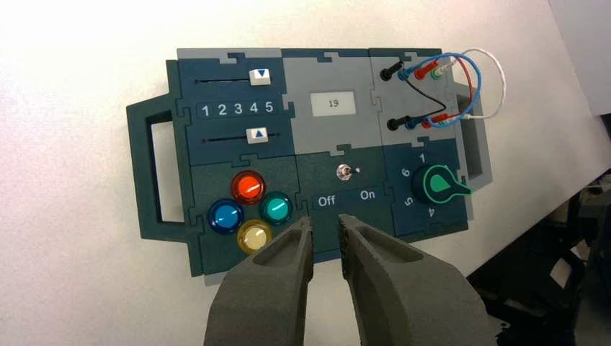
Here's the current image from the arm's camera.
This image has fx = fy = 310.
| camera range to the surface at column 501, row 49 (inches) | 21 |
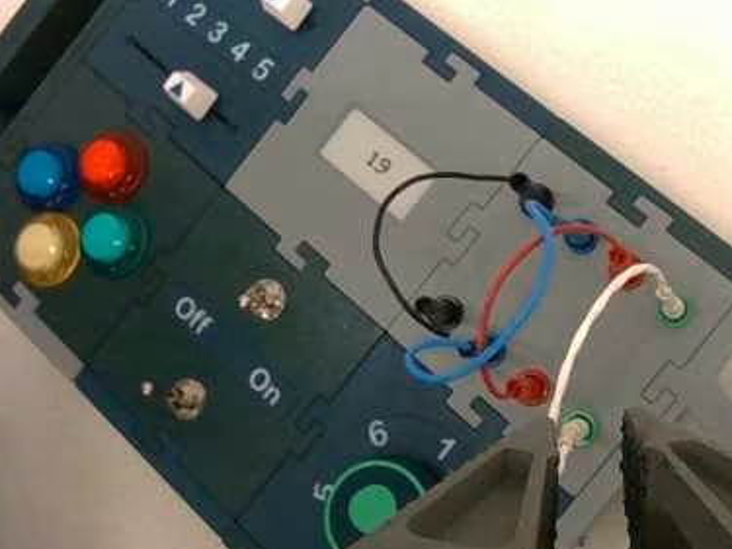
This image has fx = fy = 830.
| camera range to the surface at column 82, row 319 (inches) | 16 |
